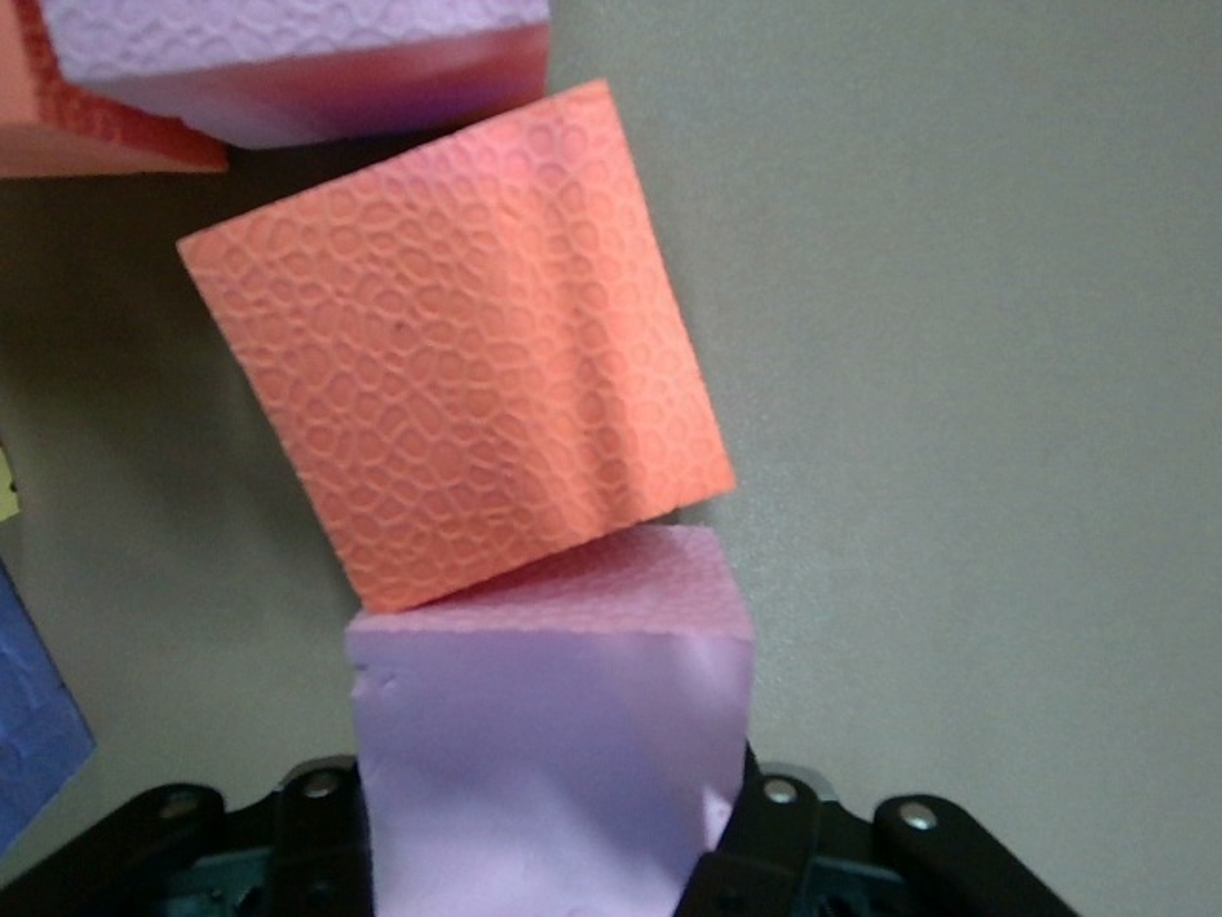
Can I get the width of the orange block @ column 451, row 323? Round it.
about 6 cm

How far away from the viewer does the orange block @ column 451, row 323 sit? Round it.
about 10 cm

